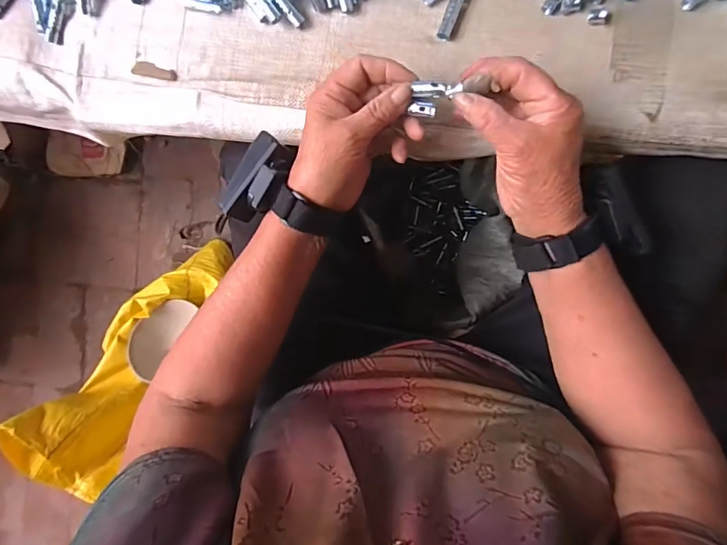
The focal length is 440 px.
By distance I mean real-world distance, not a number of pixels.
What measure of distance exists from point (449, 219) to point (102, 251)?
726 mm

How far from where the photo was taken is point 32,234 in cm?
92.4

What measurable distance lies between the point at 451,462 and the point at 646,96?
0.316 m

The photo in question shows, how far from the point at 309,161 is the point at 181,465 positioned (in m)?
0.229

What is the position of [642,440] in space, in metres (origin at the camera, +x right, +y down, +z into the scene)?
(0.196, 0.118, 0.315)

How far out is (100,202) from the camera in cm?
91.1

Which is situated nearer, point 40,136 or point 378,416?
point 378,416

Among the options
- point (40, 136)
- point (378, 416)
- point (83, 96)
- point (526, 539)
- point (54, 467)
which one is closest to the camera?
point (526, 539)

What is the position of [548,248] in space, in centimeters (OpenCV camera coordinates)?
(13.1, -1.7, 31.5)

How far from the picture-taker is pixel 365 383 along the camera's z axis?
365 millimetres

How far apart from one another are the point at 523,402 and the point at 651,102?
0.256m

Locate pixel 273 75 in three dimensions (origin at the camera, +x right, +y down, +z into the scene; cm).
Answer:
(-8.0, -17.5, 38.6)

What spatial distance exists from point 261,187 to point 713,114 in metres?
0.353

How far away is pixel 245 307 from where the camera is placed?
350 millimetres

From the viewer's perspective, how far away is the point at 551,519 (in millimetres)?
254

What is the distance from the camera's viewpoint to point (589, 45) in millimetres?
353

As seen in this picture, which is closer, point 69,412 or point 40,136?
point 69,412

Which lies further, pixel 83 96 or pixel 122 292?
pixel 122 292

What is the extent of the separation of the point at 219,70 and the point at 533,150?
282 mm

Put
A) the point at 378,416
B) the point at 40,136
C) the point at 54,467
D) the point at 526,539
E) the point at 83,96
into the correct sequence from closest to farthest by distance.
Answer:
the point at 526,539 → the point at 378,416 → the point at 83,96 → the point at 54,467 → the point at 40,136

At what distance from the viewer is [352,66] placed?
1.028 feet

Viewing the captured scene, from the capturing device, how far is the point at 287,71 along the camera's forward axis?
383mm

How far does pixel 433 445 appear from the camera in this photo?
1.048ft
